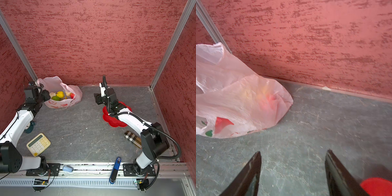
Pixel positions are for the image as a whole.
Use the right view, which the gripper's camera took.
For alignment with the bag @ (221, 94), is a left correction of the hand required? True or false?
True
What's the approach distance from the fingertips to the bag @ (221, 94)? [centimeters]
Approx. 14.0 cm
